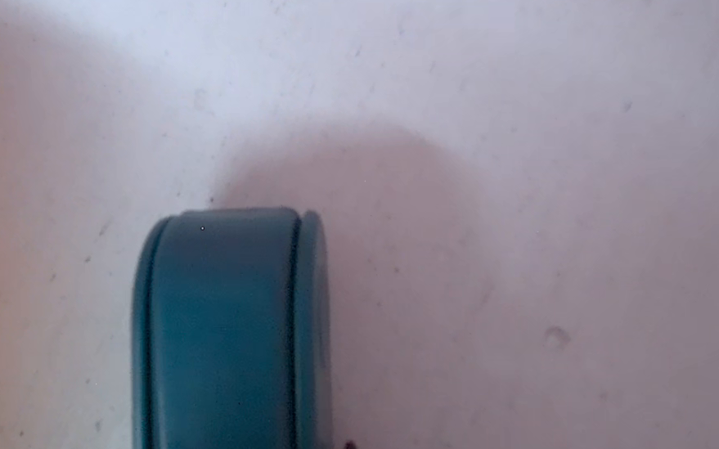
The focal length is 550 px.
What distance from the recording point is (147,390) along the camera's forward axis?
78 mm

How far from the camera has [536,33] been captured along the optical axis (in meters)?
0.104

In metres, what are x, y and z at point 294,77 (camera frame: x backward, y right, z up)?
(-0.104, -0.013, 0.027)

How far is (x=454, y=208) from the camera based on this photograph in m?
0.104

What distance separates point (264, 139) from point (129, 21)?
0.122ft

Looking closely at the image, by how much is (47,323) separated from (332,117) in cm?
7.0

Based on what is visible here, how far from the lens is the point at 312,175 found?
104 millimetres

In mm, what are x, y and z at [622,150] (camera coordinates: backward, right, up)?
(-104, 44, 12)

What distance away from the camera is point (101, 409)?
0.106 m

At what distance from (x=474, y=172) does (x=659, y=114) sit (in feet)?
0.103

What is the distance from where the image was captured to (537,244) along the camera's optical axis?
0.342 ft

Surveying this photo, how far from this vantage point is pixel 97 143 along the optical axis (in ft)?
0.341

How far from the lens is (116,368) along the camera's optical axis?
0.105 metres
